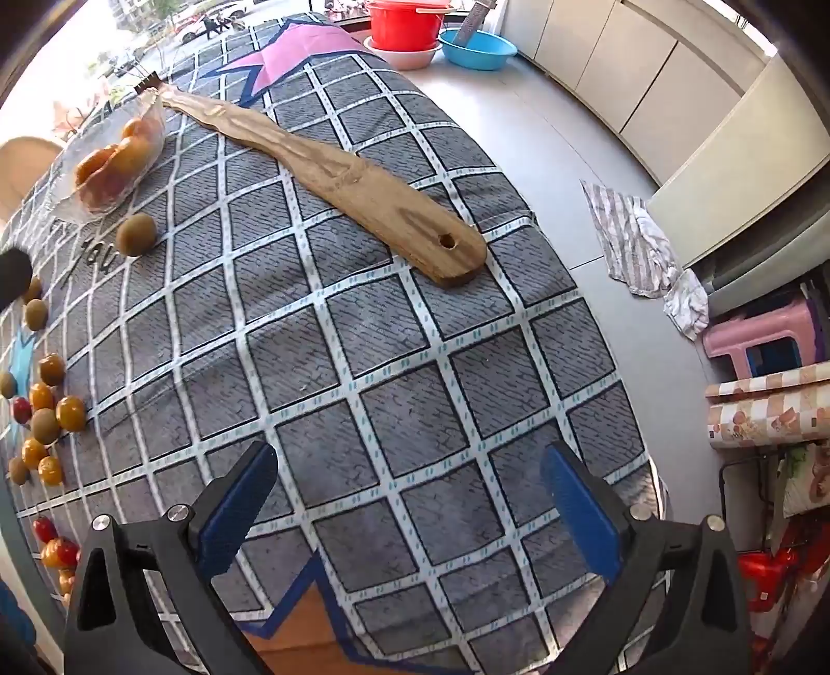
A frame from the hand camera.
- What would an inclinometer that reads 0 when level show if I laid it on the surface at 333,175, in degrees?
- 6°
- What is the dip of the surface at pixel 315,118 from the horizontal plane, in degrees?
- 0°
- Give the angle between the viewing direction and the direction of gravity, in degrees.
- 16°
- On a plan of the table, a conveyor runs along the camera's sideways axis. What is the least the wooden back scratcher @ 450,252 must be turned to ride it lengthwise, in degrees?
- 40°
